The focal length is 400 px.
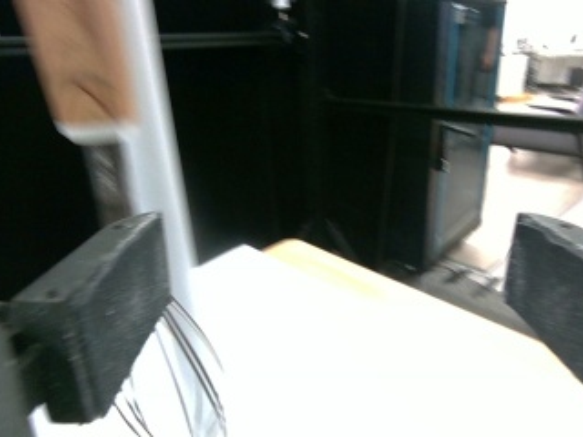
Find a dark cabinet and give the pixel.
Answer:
[438, 128]

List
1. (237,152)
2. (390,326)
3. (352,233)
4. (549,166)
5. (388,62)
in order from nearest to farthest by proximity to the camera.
(390,326)
(388,62)
(237,152)
(352,233)
(549,166)

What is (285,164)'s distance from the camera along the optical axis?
1616 mm

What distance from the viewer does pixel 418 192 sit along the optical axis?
60.78 inches

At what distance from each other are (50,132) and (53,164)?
8.7 centimetres

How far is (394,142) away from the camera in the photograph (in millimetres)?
1445

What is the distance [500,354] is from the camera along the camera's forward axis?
1.369 feet

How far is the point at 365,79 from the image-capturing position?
4.471 feet

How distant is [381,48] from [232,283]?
1020 millimetres

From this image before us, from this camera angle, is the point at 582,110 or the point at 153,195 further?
the point at 582,110

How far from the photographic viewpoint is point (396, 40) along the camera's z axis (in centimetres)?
124.8

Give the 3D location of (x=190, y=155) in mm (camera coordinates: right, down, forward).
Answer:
(-334, -210, 1343)

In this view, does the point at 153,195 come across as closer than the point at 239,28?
Yes

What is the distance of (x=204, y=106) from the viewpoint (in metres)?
1.320

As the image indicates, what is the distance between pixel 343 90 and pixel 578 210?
1736 millimetres

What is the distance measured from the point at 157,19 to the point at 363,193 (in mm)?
931

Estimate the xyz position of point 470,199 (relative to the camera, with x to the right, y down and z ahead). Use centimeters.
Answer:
(92.1, -9.8, 197.5)

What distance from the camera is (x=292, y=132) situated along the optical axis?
1595 millimetres
